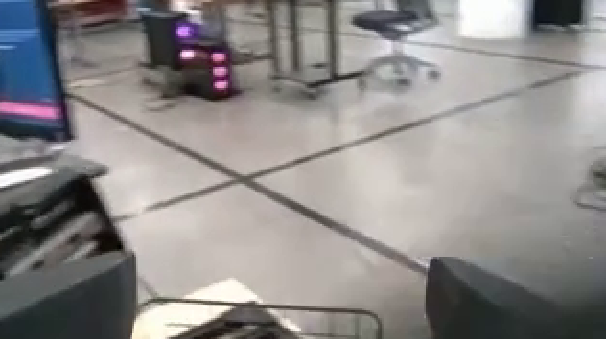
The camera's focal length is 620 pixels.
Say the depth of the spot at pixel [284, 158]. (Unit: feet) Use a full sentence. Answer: The spot at pixel [284, 158] sits 12.9 feet from the camera.
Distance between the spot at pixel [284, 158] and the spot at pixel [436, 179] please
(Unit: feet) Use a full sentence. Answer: A string stretched from the spot at pixel [284, 158] to the spot at pixel [436, 179] would measure 3.0 feet.
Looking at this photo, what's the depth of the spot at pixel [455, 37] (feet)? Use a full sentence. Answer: The range from the camera to the spot at pixel [455, 37] is 21.8 feet.
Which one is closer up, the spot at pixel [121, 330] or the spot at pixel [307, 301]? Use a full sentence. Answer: Between the spot at pixel [121, 330] and the spot at pixel [307, 301], the lens is nearest to the spot at pixel [121, 330].
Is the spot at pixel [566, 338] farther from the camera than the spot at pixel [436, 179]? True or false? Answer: false
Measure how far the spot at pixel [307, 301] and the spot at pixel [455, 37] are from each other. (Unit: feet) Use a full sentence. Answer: Between the spot at pixel [307, 301] and the spot at pixel [455, 37], the distance is 15.8 feet.
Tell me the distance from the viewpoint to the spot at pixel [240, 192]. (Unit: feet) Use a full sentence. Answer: By my estimate, the spot at pixel [240, 192] is 11.5 feet from the camera.
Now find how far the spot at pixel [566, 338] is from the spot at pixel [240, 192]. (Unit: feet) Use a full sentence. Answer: A string stretched from the spot at pixel [240, 192] to the spot at pixel [566, 338] would measure 11.3 feet.
